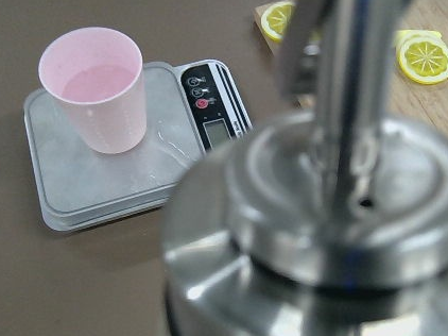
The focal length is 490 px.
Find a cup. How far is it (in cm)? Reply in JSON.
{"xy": [90, 67], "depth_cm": 41.3}
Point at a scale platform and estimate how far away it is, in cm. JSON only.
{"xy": [88, 187], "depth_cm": 42.4}
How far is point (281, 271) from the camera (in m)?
0.15
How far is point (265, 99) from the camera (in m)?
0.52
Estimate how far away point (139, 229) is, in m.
0.45
